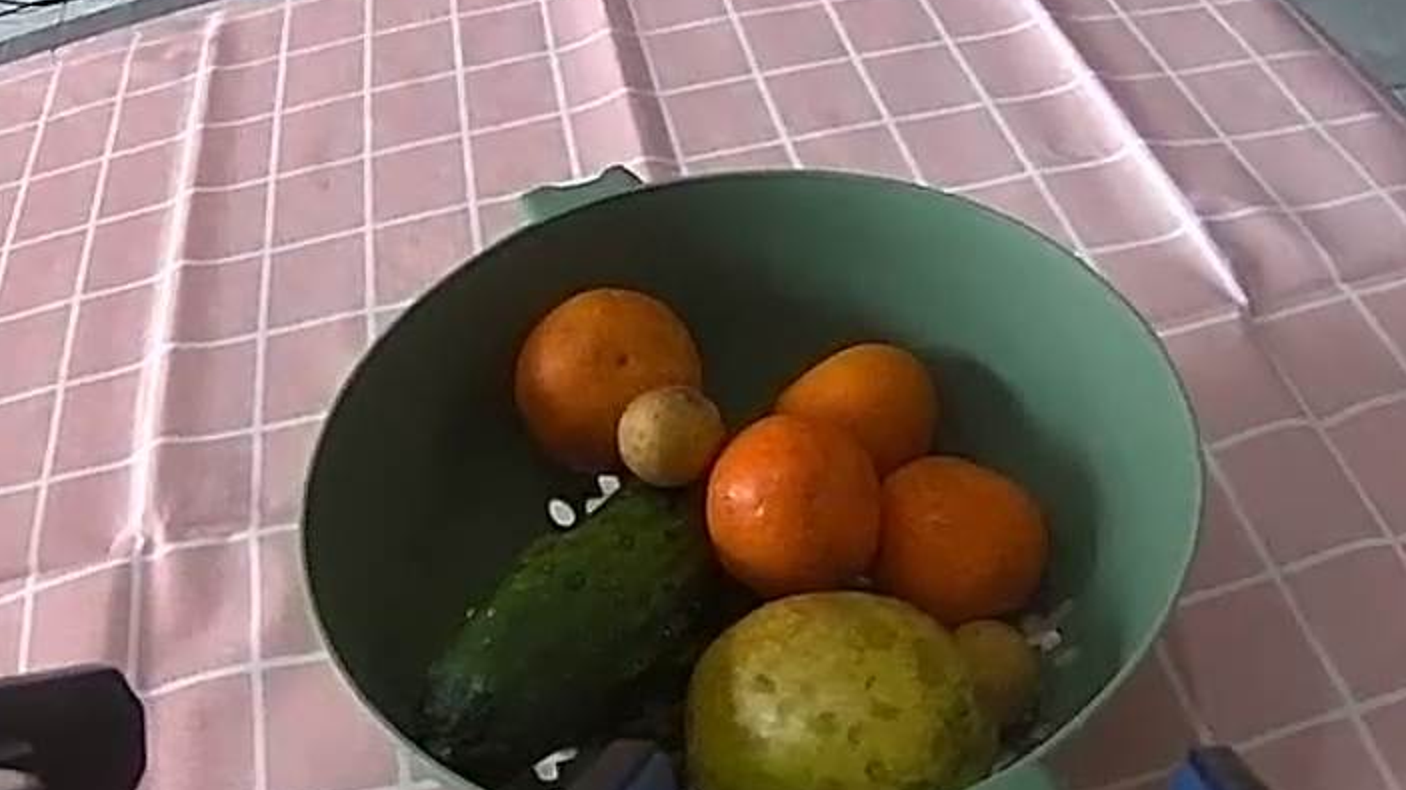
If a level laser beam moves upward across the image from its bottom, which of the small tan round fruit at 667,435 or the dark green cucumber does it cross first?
the dark green cucumber
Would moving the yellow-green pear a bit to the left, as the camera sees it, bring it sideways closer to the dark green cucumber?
yes
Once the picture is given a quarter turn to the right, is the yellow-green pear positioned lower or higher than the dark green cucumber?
lower
